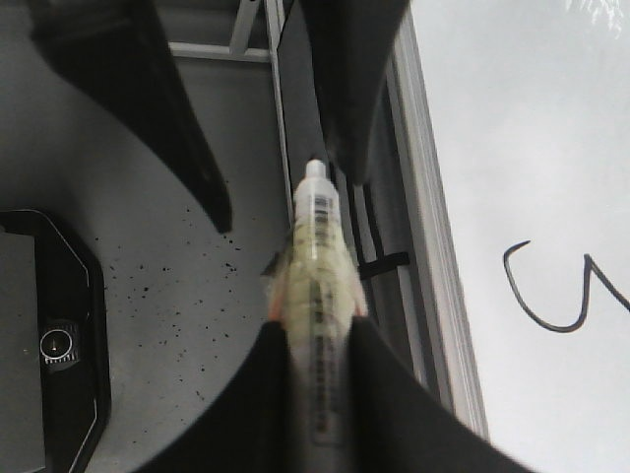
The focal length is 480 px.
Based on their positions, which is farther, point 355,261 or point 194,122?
point 355,261

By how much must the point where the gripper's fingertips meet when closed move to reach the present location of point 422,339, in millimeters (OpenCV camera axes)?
(87, 64, 292)

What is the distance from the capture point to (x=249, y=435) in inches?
2.76

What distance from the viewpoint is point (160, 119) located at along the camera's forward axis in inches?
4.33

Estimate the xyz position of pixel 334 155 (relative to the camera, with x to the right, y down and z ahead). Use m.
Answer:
(0.004, -0.021, 0.142)

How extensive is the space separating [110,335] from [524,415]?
90.4 centimetres

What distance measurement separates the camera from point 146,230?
1.070m

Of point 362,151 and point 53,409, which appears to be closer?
point 362,151

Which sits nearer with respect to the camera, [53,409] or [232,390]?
[232,390]

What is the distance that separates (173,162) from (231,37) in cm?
108.4

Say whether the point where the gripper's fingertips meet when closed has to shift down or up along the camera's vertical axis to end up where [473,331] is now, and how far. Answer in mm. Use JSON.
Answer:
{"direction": "down", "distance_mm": 34}

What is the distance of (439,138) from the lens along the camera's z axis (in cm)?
32.8

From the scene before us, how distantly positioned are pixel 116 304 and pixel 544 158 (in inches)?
36.89

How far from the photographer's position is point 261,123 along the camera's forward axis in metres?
1.195

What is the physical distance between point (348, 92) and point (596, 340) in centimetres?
21.9

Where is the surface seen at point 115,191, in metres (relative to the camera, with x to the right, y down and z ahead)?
(-0.449, -0.076, 1.069)

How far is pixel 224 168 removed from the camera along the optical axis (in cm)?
114.8

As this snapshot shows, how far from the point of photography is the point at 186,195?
1.113 metres

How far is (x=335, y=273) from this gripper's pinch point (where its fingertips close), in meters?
0.021

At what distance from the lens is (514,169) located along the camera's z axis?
295 mm

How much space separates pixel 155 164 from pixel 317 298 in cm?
108.3

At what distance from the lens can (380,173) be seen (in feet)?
1.477

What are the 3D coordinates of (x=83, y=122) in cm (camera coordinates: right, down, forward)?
(-52.4, -23.0, 108.0)

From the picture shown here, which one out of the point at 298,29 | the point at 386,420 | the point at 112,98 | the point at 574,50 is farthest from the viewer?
the point at 298,29

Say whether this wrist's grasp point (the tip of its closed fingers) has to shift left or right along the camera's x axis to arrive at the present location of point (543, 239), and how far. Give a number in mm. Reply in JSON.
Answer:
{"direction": "right", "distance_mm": 130}

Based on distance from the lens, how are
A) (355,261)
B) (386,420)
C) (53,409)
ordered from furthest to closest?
(53,409)
(355,261)
(386,420)

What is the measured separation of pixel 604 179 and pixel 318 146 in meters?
0.360
